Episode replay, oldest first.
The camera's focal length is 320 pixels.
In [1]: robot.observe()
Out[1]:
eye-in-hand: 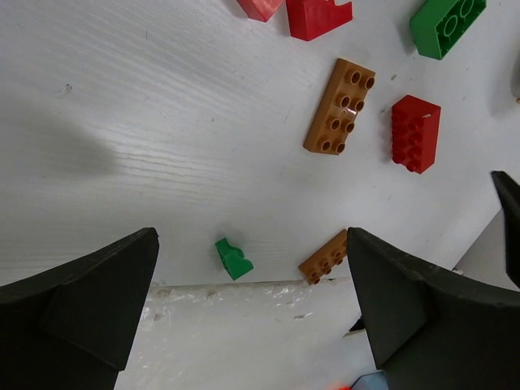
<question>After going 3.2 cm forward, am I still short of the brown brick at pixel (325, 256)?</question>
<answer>yes</answer>
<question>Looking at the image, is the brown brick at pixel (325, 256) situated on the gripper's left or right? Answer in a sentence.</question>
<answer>To center on the brown brick at pixel (325, 256), the arm must translate right.</answer>
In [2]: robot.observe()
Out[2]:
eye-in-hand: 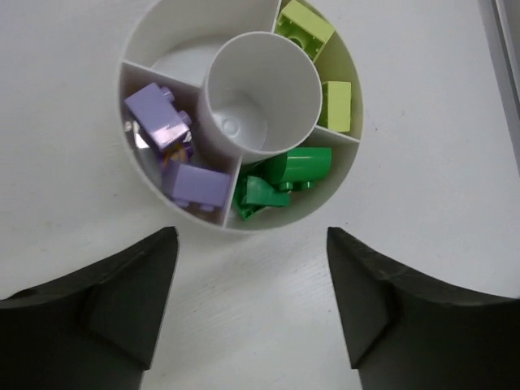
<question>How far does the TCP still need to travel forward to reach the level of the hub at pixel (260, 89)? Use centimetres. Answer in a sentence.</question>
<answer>To be level with the hub at pixel (260, 89), the gripper must still advance 10.9 cm.</answer>
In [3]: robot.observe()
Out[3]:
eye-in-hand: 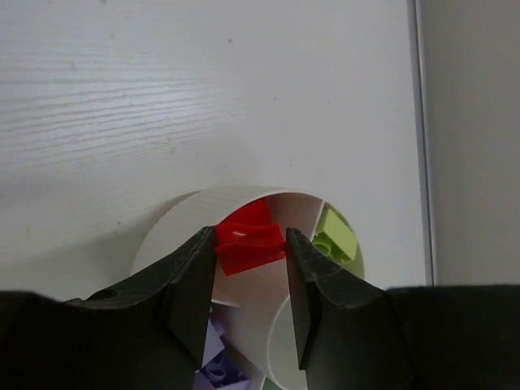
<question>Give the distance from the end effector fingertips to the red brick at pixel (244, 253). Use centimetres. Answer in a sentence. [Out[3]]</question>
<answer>Measured at the fingertips, my distance to the red brick at pixel (244, 253) is 1.1 cm.</answer>
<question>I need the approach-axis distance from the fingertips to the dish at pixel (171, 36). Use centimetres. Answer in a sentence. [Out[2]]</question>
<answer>Ignoring sideways offset, the dish at pixel (171, 36) is ahead of the fingertips along the gripper's axis by 13.8 cm.</answer>
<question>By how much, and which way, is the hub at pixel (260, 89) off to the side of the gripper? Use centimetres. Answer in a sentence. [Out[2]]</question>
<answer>Measured sideways from the fingers, the position of the hub at pixel (260, 89) is 0.5 cm right.</answer>
